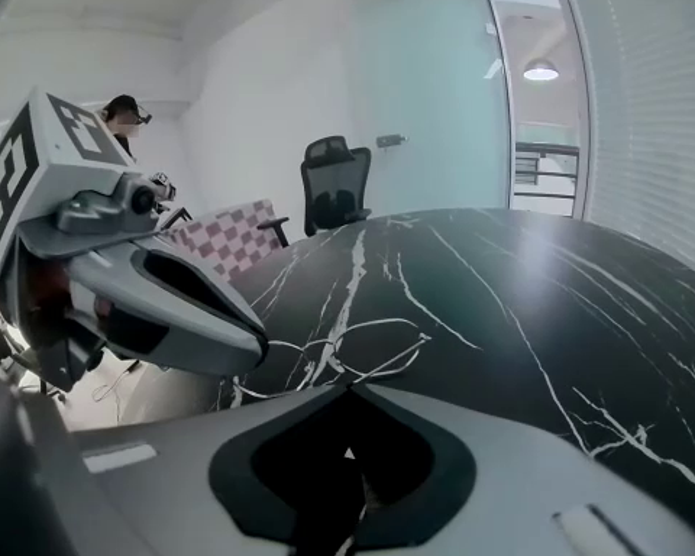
Find the office chair and give the pixel.
column 335, row 178

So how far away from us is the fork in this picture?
not visible

What distance is pixel column 391, row 148 from the camera at?
4.6 feet

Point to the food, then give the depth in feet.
not in view

